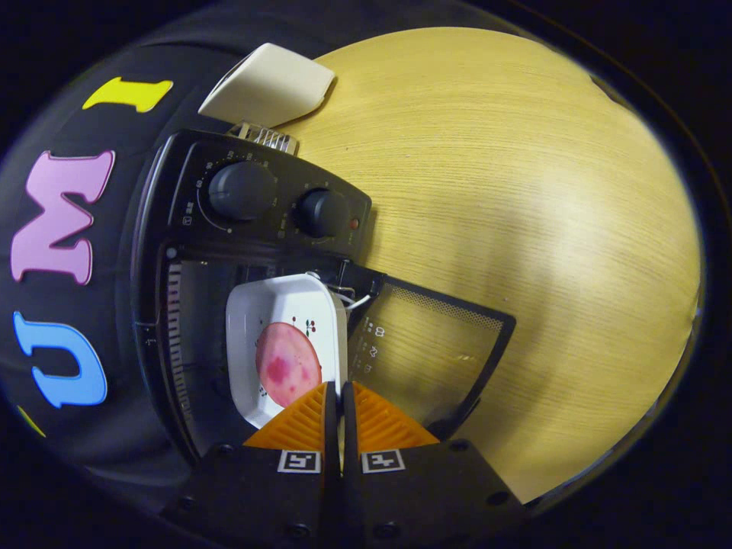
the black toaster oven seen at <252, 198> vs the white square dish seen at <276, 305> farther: the white square dish
